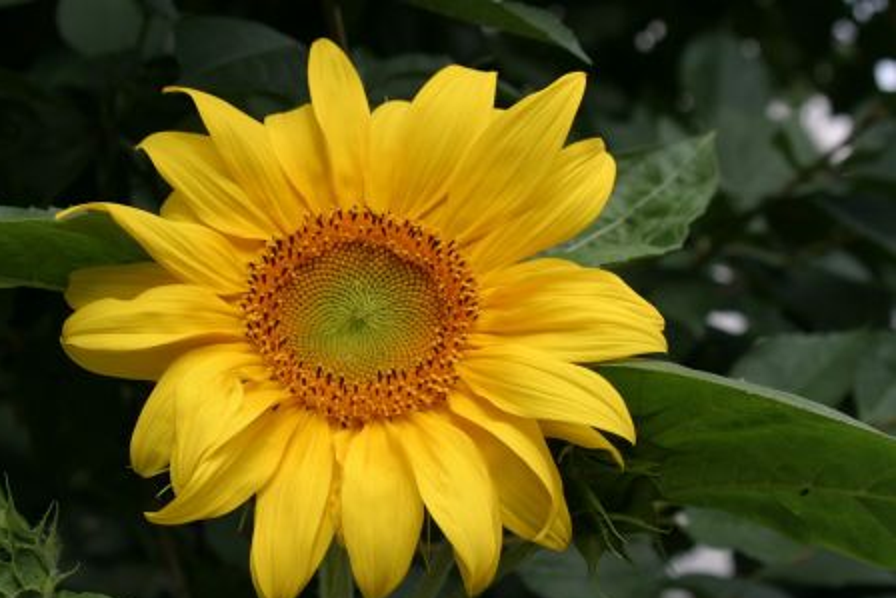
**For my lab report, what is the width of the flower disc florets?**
5.2 cm

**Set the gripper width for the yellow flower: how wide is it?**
12.8 cm

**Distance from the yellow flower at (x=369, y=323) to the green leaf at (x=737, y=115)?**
33.2 cm

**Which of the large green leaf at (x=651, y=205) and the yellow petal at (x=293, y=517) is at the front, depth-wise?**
the yellow petal

